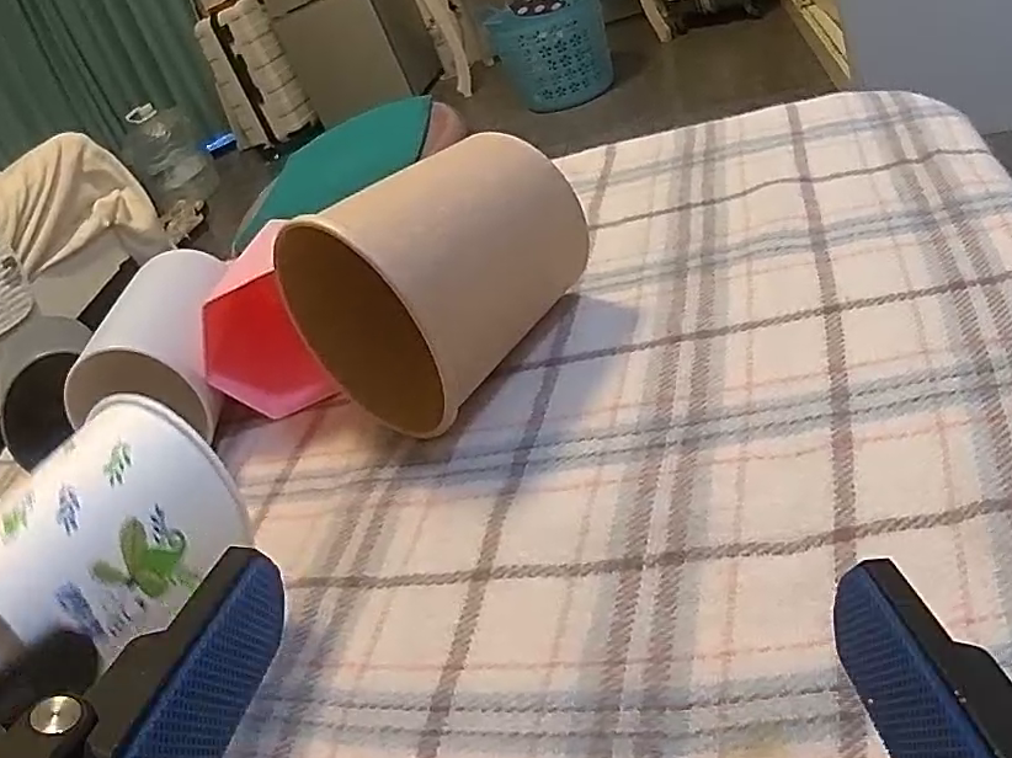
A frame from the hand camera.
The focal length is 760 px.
Which way does the white cup @ (121,521) slide in the picture if it's pulled toward the brown cup @ (409,287), right or left?
right
If the gripper is at the image centre, which way, right or left, must it move in the image to get away from the white cup @ (121,521)?
right
